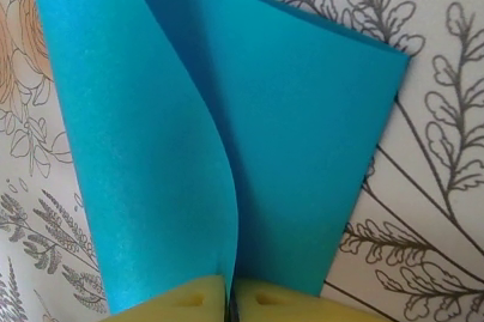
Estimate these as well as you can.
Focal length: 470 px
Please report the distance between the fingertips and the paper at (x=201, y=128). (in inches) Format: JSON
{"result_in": 1.5}

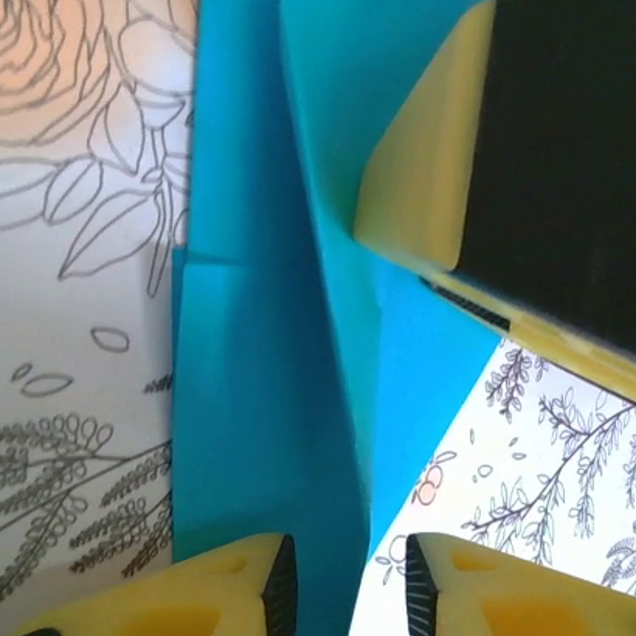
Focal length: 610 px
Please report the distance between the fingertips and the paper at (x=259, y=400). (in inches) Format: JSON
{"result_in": 1.1}

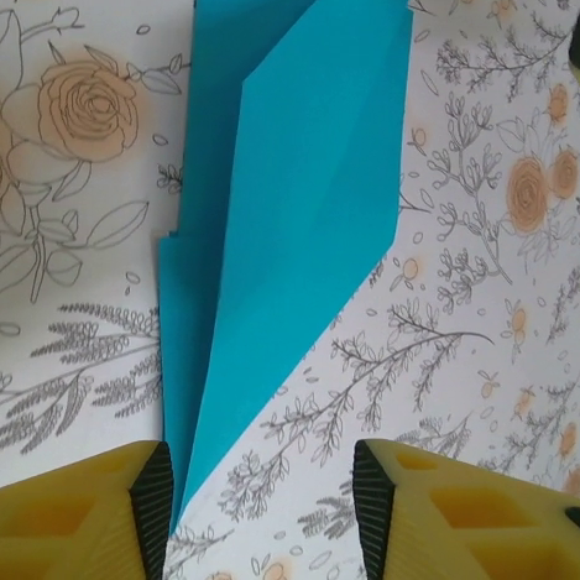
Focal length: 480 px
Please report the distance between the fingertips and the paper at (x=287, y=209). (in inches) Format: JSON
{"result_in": 3.3}

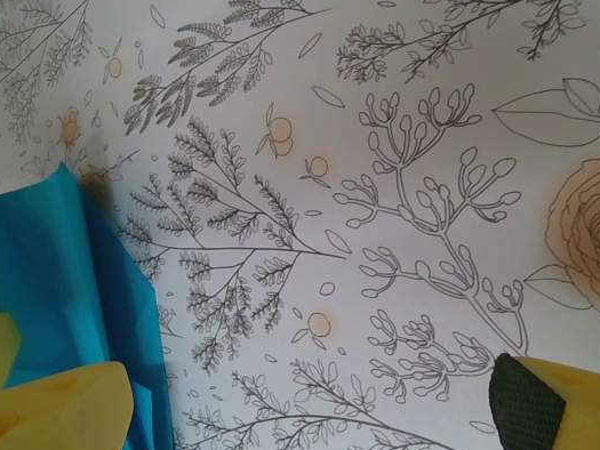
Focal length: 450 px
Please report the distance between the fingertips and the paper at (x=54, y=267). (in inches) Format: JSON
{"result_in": 6.0}

